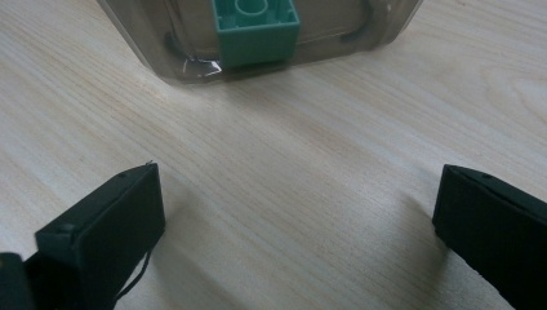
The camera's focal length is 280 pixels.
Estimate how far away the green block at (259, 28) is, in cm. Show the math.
Real span ≈ 3.1 cm
Edges: (216, 34), (298, 23)
Span in the image = √((298 − 216)² + (34 − 23)²) = 83 px
Depth = focal length × real span / span in the image = 280 × 3.1 / 83 = 10.5 cm
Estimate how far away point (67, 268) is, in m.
0.052
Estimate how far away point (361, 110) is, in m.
0.118
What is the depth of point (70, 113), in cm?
11.9
